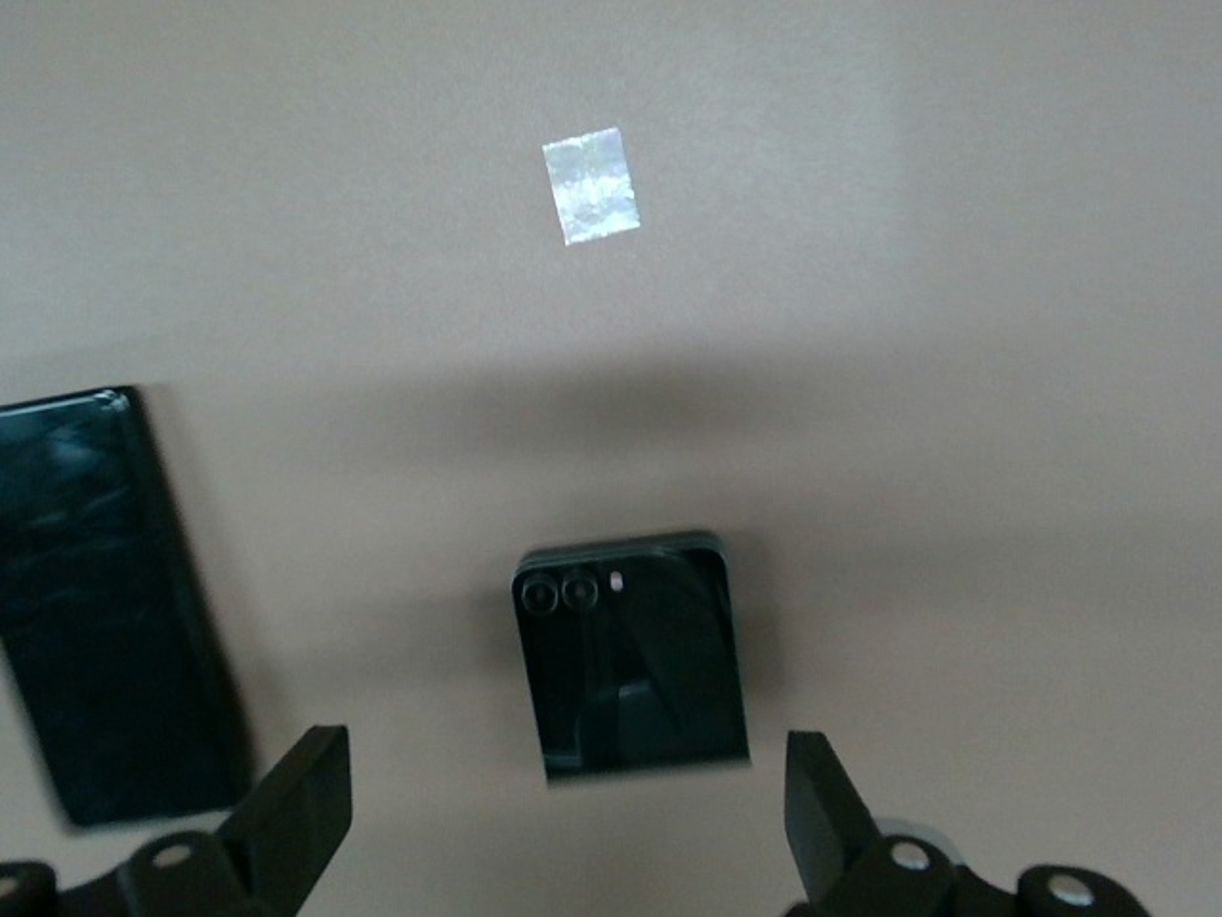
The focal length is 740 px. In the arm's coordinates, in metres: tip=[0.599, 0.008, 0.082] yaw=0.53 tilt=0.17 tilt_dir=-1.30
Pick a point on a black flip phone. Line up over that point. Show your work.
Black flip phone: at (632, 658)
Spot straight below the gripper: (594, 604)
Gap right in the picture ≈ 0.011 m
Gap up in the picture ≈ -0.018 m
Picture right, in the arm's axes = (cos(yaw), sin(yaw)) = (cos(0.53), sin(0.53)) = (0.863, 0.506)
Picture up, in the arm's axes = (-sin(yaw), cos(yaw)) = (-0.506, 0.863)
Move = gap right · picture right + gap up · picture up = 0.011 · (0.863, 0.506) + (-0.018) · (-0.506, 0.863) = (0.019, -0.010) m
Goal = tip + move = (0.599, 0.008) + (0.019, -0.010) = (0.618, -0.002) m
Distance to move = √(0.019² + (-0.010)²) = 0.021 m
Lined up already (within 0.02 m)? 0.021 ≥ 0.02, so no
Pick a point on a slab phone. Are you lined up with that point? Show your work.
Slab phone: at (111, 597)
Spot straight below the gripper: (594, 604)
Gap right in the picture ≈ -0.168 m
Gap up in the picture ≈ -0.001 m
Picture right, in the arm's axes = (cos(yaw), sin(yaw)) = (cos(0.53), sin(0.53)) = (0.863, 0.506)
Picture up, in the arm's axes = (-sin(yaw), cos(yaw)) = (-0.506, 0.863)
Move = gap right · picture right + gap up · picture up = -0.168 · (0.863, 0.506) + (-0.001) · (-0.506, 0.863) = (-0.144, -0.086) m
Goal = tip + move = (0.599, 0.008) + (-0.144, -0.086) = (0.455, -0.078) m
Distance to move = √((-0.144)² + (-0.086)²) = 0.168 m
Lined up (within 0.02 m)? 0.168 ≥ 0.02, so no
